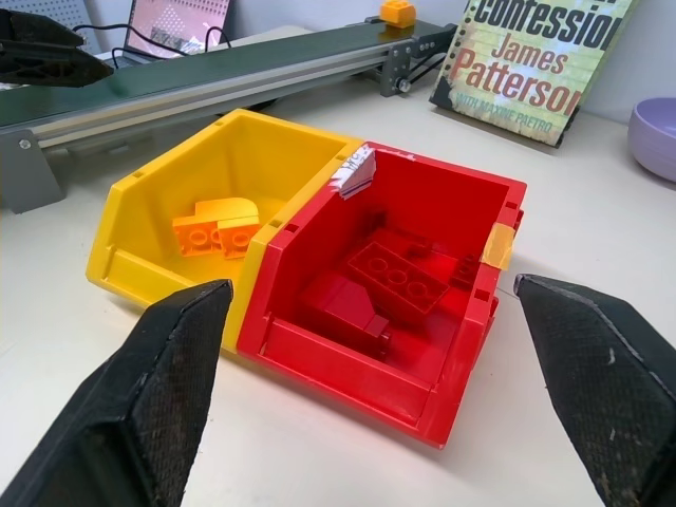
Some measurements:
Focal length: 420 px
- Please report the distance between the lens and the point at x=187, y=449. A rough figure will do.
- 3 in
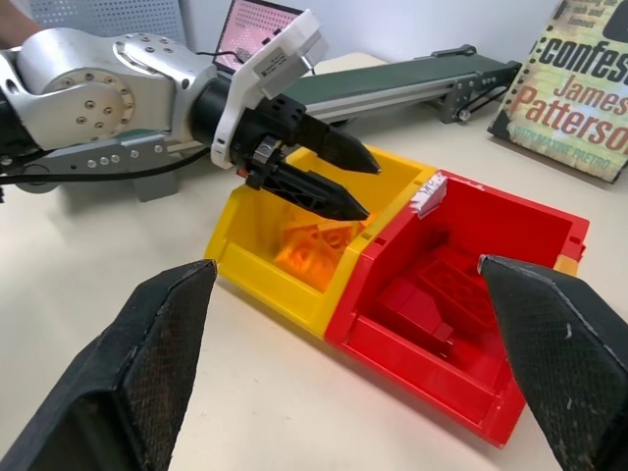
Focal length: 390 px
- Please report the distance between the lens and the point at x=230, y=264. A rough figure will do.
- 12 in
